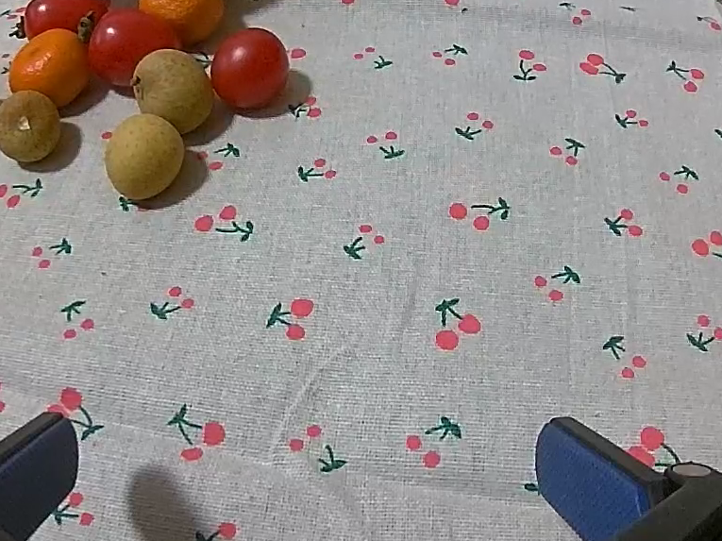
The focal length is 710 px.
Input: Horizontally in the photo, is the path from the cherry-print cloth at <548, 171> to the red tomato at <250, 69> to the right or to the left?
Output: Left.
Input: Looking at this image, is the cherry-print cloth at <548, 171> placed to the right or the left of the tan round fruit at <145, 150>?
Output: Right.
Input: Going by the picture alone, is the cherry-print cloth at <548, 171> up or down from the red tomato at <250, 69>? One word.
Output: Down.
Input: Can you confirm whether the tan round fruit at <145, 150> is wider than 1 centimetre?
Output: Yes.
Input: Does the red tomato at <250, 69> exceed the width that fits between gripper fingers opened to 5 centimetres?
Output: No.
